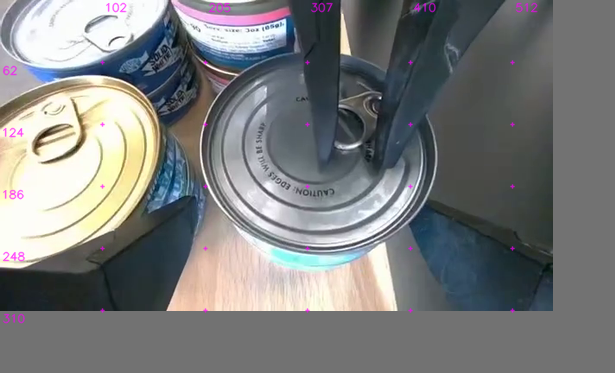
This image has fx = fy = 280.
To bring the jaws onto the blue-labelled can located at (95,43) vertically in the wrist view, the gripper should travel 2.4 inches up.
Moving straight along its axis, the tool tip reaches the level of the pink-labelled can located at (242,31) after 1.2 inches.
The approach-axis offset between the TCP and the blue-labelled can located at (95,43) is 1.9 inches.
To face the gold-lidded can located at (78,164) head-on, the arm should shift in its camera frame up.
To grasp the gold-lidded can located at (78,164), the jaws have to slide left.
